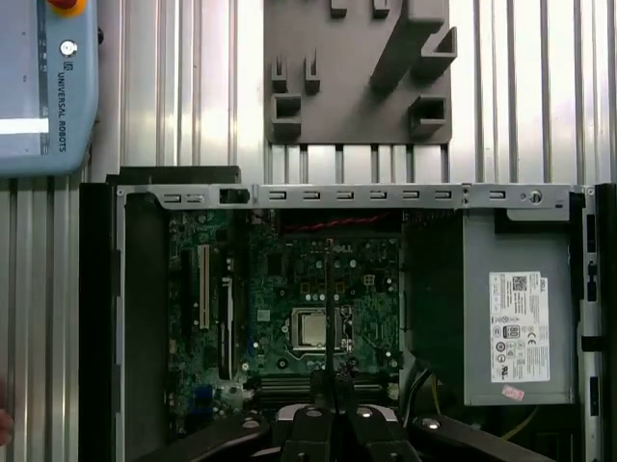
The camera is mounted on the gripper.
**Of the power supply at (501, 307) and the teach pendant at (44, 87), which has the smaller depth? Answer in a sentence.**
From the camera's viewpoint, the closer of the power supply at (501, 307) and the teach pendant at (44, 87) is the power supply.

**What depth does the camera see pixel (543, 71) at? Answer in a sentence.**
The distance from the camera to pixel (543, 71) is 43.5 centimetres.

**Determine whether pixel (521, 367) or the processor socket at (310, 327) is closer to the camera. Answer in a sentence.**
Of pixel (521, 367) and the processor socket at (310, 327), nearest the camera position is pixel (521, 367).

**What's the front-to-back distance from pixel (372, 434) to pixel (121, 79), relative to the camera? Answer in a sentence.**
The extra depth of pixel (121, 79) over pixel (372, 434) is 31.9 centimetres.

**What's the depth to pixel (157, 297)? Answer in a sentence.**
From where the picture was taken, pixel (157, 297) is about 36.8 centimetres away.

